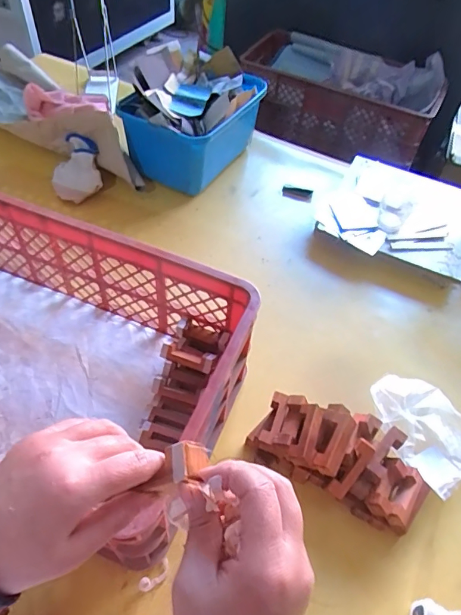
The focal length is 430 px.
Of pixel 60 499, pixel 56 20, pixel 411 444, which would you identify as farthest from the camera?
pixel 56 20

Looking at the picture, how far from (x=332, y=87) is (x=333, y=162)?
40.0 cm

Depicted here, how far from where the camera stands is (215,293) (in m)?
0.584

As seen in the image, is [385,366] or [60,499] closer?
[60,499]

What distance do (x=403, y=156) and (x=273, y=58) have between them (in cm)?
56.7

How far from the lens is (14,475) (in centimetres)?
23.6

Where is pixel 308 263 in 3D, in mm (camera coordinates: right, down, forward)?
(153, -87, 850)

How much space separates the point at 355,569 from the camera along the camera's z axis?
0.522m

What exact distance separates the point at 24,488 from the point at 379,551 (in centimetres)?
47.5

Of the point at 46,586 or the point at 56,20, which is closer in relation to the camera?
the point at 46,586

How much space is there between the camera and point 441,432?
61.7 centimetres

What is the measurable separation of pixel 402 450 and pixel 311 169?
26.28 inches

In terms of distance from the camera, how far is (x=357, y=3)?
1425mm

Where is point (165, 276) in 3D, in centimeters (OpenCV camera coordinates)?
(-8.9, -4.2, 59.8)

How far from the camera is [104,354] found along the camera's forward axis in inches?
26.12

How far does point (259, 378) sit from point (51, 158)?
64.8 cm

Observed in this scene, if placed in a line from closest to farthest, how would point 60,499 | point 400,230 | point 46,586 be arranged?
1. point 60,499
2. point 46,586
3. point 400,230

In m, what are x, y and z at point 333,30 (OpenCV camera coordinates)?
(0.360, -0.966, 1.507)

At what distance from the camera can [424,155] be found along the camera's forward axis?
183.1 centimetres

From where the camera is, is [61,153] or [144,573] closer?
[144,573]

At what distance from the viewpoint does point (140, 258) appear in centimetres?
59.3

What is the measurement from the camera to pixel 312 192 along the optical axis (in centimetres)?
95.7

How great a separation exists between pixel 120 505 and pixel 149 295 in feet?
1.363
